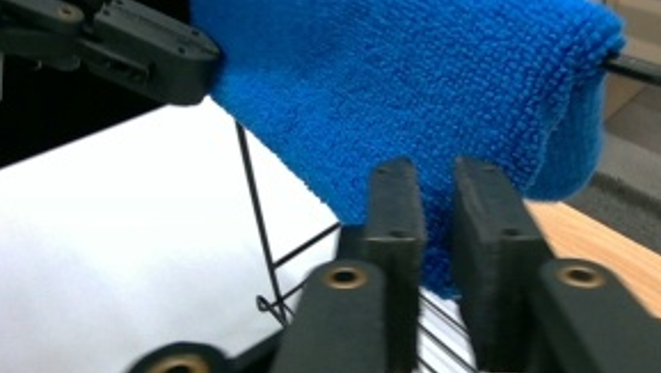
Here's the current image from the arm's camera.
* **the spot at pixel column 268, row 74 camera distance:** 7.0 inches
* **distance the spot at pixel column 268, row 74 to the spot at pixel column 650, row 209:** 54.5 inches
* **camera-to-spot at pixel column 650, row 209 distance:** 48.8 inches
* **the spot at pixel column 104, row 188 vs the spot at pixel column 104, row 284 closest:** the spot at pixel column 104, row 284
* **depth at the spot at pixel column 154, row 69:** 7.4 inches
